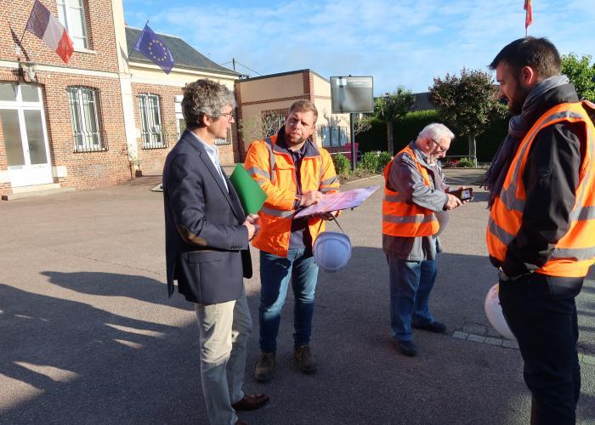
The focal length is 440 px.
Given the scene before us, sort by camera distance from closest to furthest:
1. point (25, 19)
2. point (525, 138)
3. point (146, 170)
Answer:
point (525, 138) < point (25, 19) < point (146, 170)

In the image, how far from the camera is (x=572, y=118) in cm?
186

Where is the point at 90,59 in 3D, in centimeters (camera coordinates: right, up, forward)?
(-755, 556, 1598)

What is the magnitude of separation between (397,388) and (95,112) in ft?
54.3

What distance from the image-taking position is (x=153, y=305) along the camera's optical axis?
4.80 m

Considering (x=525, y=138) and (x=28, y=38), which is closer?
(x=525, y=138)

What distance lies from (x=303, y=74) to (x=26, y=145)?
13173 millimetres

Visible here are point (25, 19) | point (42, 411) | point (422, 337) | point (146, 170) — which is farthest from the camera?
point (146, 170)

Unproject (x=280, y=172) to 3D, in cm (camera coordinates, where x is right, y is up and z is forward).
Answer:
(-13, 29, 317)

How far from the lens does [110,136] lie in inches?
659

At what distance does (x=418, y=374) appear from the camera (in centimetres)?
326

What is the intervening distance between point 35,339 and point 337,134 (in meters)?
23.9

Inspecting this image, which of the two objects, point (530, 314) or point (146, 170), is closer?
point (530, 314)

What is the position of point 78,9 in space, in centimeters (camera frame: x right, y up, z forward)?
(-792, 734, 1587)

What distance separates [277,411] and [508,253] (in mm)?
1796

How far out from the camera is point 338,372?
10.9ft

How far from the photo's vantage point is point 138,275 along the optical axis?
589 centimetres

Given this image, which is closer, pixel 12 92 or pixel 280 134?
pixel 280 134

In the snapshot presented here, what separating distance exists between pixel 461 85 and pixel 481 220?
46.7 ft

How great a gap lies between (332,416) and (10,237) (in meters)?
8.18

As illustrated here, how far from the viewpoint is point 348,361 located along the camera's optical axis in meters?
3.49

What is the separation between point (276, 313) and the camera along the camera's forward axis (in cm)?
326

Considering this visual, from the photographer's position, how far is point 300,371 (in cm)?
337
